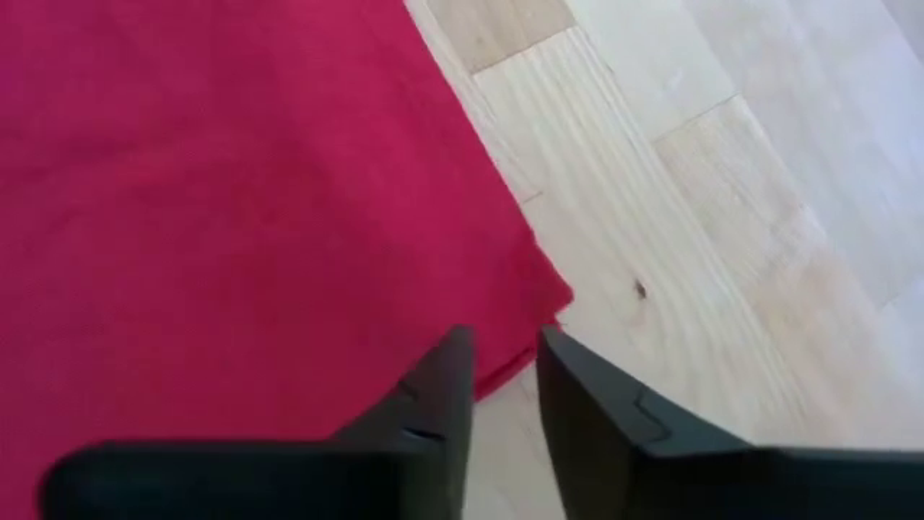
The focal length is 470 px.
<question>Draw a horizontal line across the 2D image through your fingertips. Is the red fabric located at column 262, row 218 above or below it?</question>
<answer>above</answer>
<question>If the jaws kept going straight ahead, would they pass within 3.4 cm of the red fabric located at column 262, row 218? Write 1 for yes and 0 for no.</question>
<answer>0</answer>
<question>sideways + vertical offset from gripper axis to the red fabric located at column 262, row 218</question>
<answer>left 6.8 cm, up 2.0 cm</answer>
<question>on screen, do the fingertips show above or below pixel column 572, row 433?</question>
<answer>above</answer>
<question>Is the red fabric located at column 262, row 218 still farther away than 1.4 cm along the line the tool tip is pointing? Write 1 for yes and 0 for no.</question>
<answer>1</answer>
